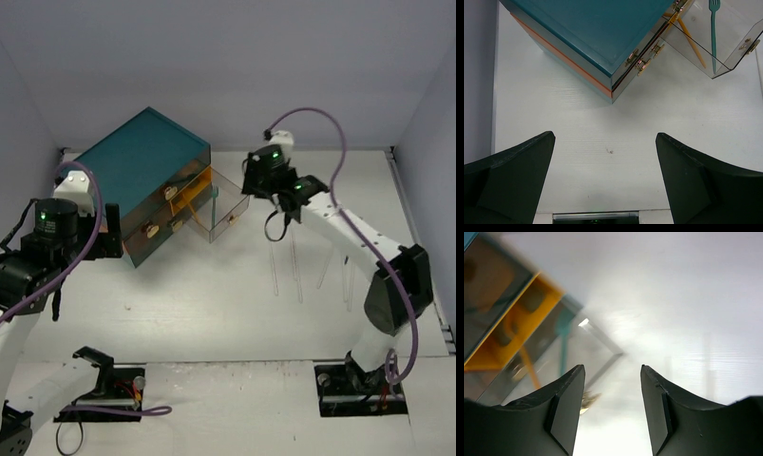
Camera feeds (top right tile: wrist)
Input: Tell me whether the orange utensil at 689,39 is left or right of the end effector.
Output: right
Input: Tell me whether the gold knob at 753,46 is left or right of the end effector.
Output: right
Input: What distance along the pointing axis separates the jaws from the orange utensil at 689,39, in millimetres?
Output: 226 millimetres
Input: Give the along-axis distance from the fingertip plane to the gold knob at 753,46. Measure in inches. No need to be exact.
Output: 9 inches
